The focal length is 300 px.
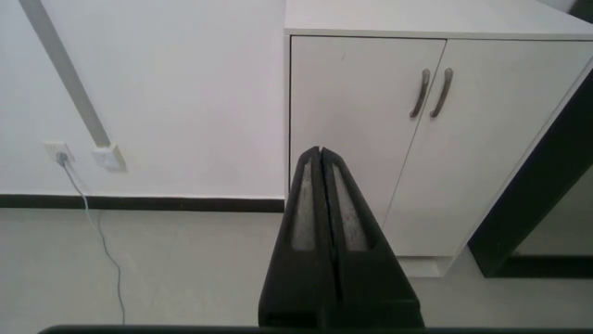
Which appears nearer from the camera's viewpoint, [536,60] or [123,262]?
[536,60]

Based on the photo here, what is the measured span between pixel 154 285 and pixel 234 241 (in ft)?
0.981

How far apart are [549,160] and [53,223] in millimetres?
1655

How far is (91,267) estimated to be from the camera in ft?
3.470

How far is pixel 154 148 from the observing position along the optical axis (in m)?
1.025

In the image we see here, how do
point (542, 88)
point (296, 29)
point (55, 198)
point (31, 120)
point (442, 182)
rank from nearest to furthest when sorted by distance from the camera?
point (296, 29) < point (542, 88) < point (442, 182) < point (31, 120) < point (55, 198)

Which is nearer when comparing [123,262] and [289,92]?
[289,92]

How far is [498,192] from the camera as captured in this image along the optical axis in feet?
2.442

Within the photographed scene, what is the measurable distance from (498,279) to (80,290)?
4.713 feet

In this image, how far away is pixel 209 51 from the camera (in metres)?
0.807

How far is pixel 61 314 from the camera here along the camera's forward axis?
0.951 m

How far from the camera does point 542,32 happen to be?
49.3 cm

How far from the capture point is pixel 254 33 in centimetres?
77.4

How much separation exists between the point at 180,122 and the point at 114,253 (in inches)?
21.68

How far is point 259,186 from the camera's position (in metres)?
1.153

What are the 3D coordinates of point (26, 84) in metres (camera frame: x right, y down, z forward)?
(-0.762, -0.246, 0.872)

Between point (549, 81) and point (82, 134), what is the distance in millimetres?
1233

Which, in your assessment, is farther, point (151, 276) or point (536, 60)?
point (151, 276)

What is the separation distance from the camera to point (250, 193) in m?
1.176

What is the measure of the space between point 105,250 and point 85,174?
28.1 cm

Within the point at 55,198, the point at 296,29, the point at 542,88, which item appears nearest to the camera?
the point at 296,29

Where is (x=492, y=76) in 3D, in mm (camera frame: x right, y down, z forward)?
(358, -170, 543)

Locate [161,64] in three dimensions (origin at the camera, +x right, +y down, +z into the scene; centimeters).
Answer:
(-35.8, -29.0, 82.9)
